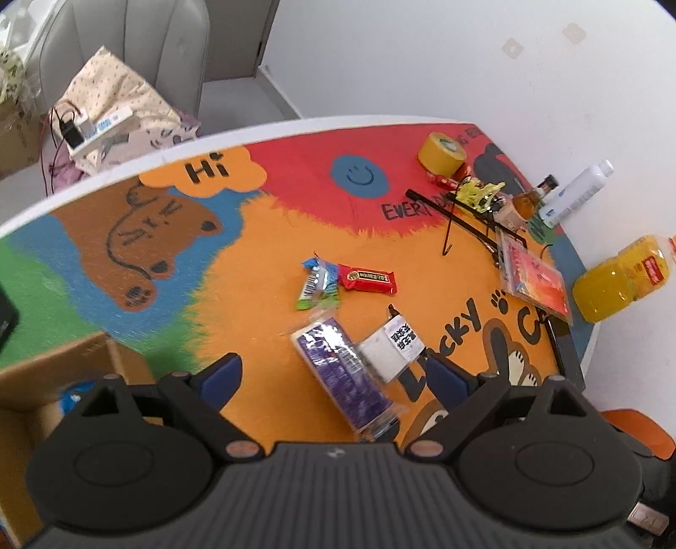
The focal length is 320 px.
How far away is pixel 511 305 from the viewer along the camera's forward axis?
0.453 m

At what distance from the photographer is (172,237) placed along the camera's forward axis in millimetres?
314

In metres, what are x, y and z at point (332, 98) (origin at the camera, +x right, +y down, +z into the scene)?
(-0.011, -0.835, 1.258)

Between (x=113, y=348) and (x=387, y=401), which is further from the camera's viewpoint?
(x=387, y=401)

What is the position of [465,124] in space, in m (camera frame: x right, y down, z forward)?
(0.356, -0.428, 0.723)

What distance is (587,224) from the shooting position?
0.617 m

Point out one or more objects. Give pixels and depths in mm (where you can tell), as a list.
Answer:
- yellow tape roll (442,154): 496 mm
- cardboard box (51,368)
- black label (393,346): 318 mm
- orange juice bottle (621,279)
- red bar (368,279): 352 mm
- small brown bottle (528,203): 479 mm

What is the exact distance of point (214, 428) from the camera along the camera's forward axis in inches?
2.61

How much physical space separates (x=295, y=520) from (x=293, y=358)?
0.267 metres

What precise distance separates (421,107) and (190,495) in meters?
1.130

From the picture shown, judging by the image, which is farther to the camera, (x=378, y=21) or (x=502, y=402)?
(x=378, y=21)

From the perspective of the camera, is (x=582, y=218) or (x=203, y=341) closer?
(x=203, y=341)

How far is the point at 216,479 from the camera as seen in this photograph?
0.160 feet

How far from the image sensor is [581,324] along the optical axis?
0.530 m

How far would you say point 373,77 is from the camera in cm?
102.7

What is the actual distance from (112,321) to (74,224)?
0.141m

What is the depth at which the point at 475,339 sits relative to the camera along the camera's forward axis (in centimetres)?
39.5

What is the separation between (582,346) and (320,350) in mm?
576
